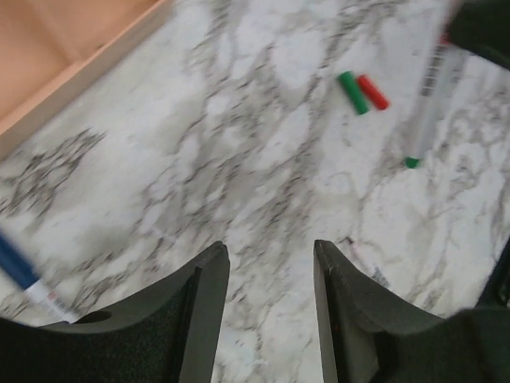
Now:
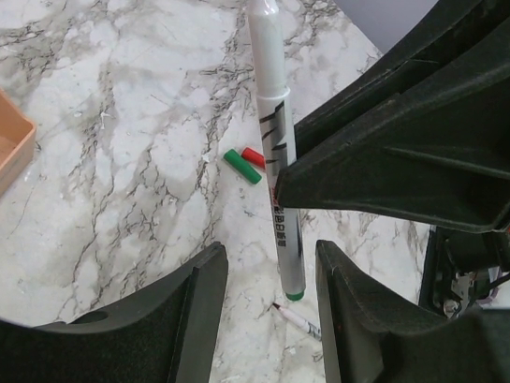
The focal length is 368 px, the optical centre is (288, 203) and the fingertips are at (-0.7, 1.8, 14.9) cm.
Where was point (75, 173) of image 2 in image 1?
[197, 50]
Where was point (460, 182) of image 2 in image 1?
out of view
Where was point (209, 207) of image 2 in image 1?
[311, 123]
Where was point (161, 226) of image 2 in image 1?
[264, 126]
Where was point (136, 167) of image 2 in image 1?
[253, 61]
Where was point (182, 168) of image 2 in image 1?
[296, 76]
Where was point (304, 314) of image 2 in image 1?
[373, 258]
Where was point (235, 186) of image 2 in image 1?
[341, 111]
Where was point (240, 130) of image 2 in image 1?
[360, 55]
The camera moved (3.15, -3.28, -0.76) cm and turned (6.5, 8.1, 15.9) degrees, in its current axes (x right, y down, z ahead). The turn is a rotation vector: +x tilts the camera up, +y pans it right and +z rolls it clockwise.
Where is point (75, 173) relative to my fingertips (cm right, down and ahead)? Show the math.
Match in image 1: (197, 50)
Lens distortion: small
Corrected for the turn = (197, 50) rotated by (-6.5, -8.1, -15.9) degrees = (110, 128)
Disparity in y = 128 − 173 = -45 px
Pixels from centre = 128 − 203 = -75 px
Depth = (focal length × move down − pixels from centre × move ahead) / disparity = (368 × (-3.28) − (-75) × (-0.76)) / (-45) = (-1207.04 − 57) / (-45) = -1264.04 / (-45) = 28.1 cm
Right of the camera ≈ -16.4 cm
Down from the camera ≈ -2.3 cm
From the fingertips = (right, down, depth) − fingertips = (-16.4, -2.3, 28.1) − (-0.7, 1.8, 14.9) = (-15.7, -4.1, 13.2) cm
Between the fingers? no
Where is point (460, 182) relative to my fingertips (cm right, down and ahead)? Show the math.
Match in image 1: out of view, so can't triangulate
Estimated depth ≈ 13.0 cm
Right of the camera = (x − centre x) × depth / focal length = (460 − 288) × 13.0 / 368 = 6.1 cm
Down from the camera = (y − centre y) × depth / focal length = (182 − 203) × 13.0 / 368 = -0.7 cm
From the fingertips = (right, down, depth) − fingertips = (6.1, -0.7, 13.0) − (-0.7, 1.8, 14.9) = (6.8, -2.5, -1.9) cm
Between the fingers? no
